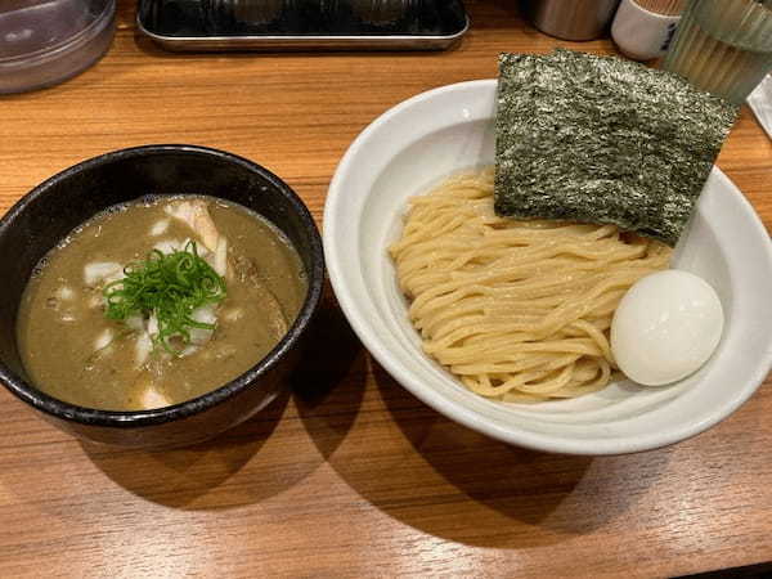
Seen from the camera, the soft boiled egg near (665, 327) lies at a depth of 15.6 in.
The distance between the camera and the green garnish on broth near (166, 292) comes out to 15.8 in.
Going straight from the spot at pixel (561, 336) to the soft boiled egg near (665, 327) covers 1.8 in.
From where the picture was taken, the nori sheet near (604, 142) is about 17.5 in away.
